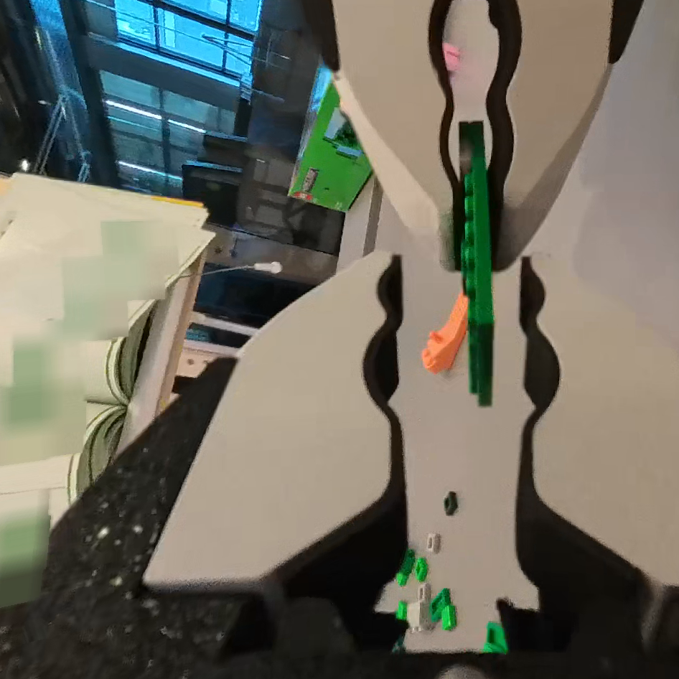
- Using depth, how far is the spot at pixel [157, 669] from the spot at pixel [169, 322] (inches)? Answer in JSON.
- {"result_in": 18.9}
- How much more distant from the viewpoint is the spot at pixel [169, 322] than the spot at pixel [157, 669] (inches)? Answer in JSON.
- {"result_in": 18.2}
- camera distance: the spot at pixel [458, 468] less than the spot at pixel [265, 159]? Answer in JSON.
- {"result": true}
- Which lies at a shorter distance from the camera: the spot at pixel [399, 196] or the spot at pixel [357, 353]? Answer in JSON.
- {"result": "spot at pixel [357, 353]"}
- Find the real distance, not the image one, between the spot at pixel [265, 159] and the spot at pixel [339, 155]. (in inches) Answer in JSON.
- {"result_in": 170.0}
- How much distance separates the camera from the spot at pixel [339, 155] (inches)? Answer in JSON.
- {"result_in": 24.3}
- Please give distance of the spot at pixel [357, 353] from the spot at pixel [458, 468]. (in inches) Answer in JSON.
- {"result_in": 7.7}
